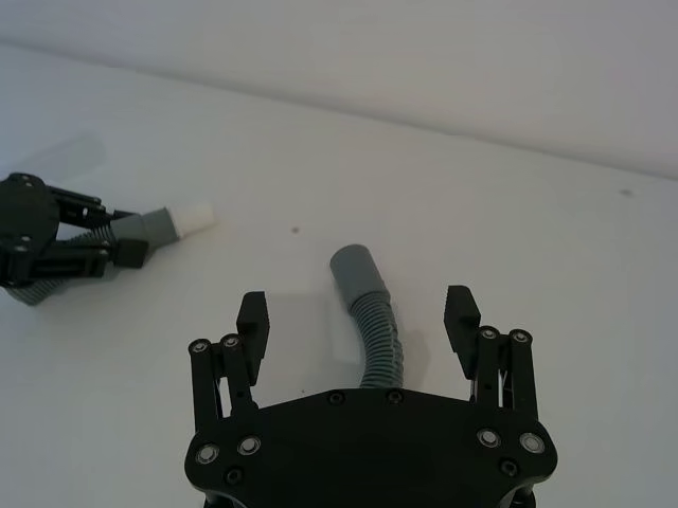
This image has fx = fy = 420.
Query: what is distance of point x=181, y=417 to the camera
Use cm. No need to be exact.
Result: around 21cm
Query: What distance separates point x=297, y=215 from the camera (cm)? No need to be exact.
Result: around 30cm
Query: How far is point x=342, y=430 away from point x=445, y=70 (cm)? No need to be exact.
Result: around 33cm
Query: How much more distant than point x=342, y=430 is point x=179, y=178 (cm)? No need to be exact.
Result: around 22cm
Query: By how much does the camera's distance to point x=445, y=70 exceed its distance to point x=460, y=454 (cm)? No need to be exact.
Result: around 25cm
